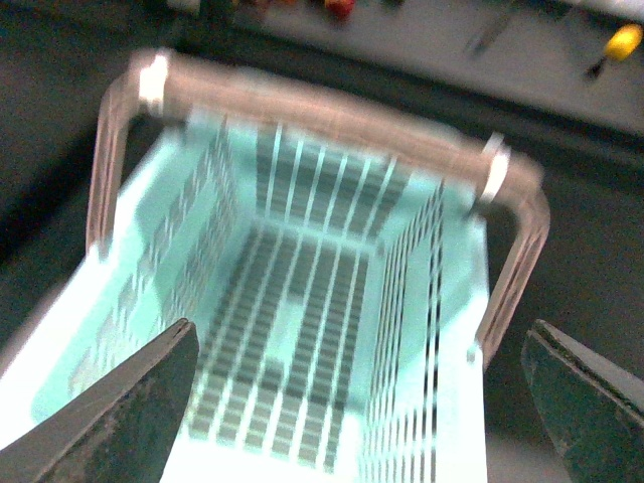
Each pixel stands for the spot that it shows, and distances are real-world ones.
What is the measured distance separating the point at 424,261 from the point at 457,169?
197 millimetres

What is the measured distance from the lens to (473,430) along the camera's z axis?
25.4cm

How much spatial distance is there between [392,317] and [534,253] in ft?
0.722

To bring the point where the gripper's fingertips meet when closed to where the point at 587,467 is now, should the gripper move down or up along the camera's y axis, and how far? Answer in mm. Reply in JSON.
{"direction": "down", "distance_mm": 23}

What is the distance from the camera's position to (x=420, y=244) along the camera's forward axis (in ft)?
1.446

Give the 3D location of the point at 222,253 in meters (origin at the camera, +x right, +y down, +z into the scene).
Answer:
(-0.125, 0.009, 0.509)

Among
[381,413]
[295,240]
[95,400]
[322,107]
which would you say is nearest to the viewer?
[95,400]

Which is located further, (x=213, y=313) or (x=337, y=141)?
(x=213, y=313)

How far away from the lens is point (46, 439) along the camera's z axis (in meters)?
0.061

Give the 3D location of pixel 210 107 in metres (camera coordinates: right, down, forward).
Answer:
(-0.062, -0.078, 0.224)

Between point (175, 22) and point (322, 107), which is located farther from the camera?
point (175, 22)

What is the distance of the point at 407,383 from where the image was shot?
1.158 ft

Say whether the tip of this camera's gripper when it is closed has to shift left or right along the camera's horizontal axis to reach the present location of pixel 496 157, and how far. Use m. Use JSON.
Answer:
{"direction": "right", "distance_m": 0.091}

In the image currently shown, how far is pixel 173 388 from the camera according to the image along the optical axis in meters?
0.086

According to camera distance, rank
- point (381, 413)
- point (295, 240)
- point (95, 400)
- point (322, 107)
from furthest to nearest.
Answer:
point (295, 240)
point (381, 413)
point (322, 107)
point (95, 400)

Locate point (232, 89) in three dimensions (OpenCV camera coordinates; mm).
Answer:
(-50, -88, 224)

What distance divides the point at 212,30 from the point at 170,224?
1.800 ft

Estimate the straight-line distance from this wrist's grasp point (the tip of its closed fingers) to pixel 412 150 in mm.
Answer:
147

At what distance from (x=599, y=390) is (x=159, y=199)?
31.4 cm

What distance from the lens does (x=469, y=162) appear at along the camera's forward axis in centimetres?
22.5

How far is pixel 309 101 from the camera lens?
0.741 feet

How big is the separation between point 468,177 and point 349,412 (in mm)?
296

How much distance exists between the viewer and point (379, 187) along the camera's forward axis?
19.53 inches

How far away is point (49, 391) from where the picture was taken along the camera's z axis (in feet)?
0.753

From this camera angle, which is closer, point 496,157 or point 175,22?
point 496,157

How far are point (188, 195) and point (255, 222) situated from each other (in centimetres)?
18.4

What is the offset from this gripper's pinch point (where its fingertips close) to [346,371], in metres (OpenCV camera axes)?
(0.019, 0.120, 0.349)
